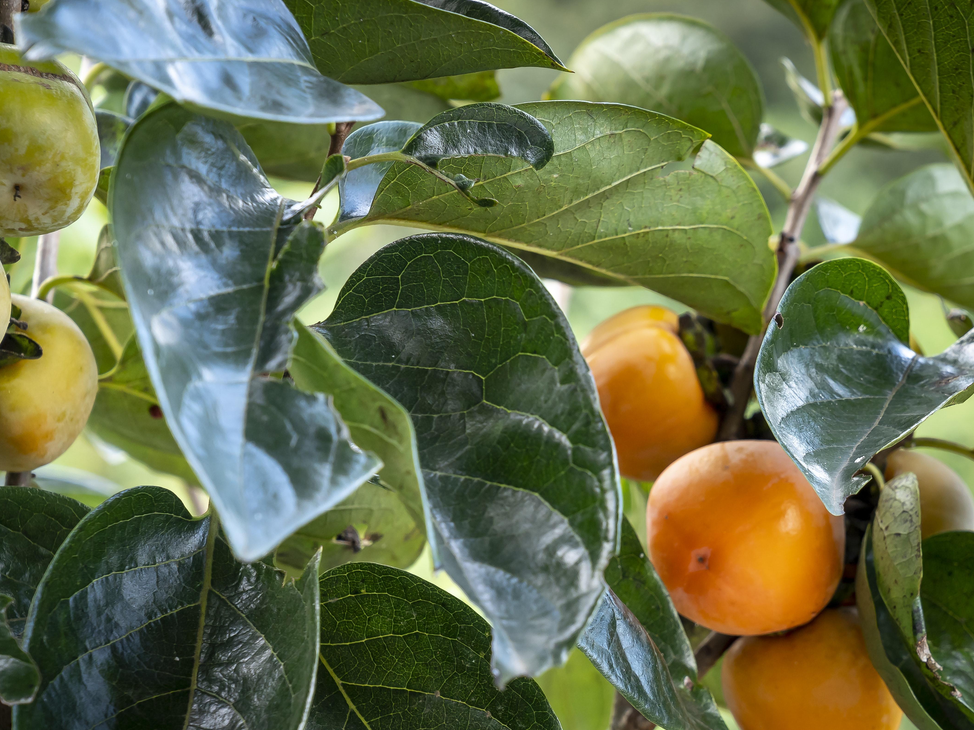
1. Can I get the width of the ripe orange fruit located at x=742, y=540? Answer in a sentence.
The ripe orange fruit located at x=742, y=540 has a width of 6.7 cm.
